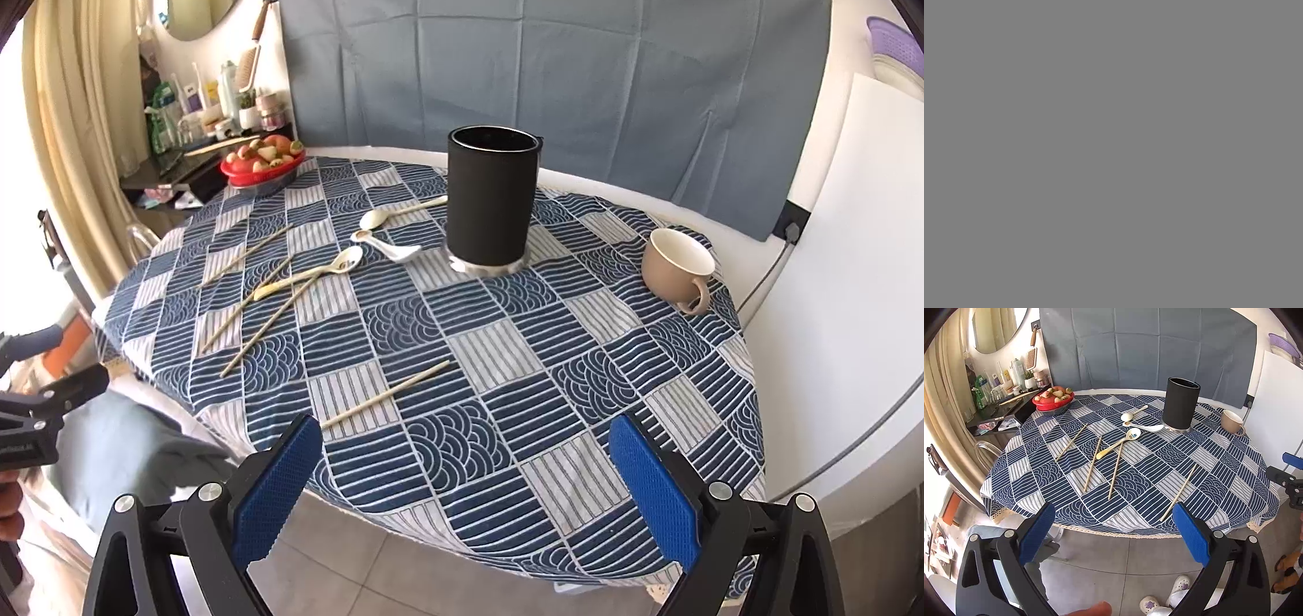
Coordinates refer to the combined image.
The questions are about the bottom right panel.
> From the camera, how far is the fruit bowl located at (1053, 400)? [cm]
49.1cm, roughly.
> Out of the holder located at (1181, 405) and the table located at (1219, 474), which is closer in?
The table is the nearer one.
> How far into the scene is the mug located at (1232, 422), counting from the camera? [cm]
Depth: 40.1cm.
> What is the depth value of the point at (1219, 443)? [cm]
It's roughly 40.5cm from the lens.
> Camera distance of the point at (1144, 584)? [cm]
The point at (1144, 584) sits about 65.1cm away.
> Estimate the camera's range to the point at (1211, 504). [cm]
It's about 26.6cm away.
